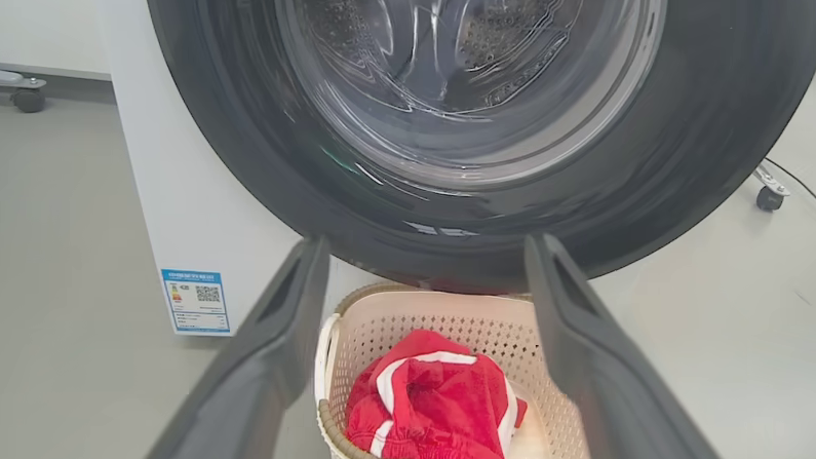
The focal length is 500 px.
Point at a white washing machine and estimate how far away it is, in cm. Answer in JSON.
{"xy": [466, 9], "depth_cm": 45.0}
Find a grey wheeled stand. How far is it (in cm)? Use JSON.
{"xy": [24, 97], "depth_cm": 101.0}
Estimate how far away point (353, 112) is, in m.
0.474
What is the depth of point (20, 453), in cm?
48.4
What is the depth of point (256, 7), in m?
0.408
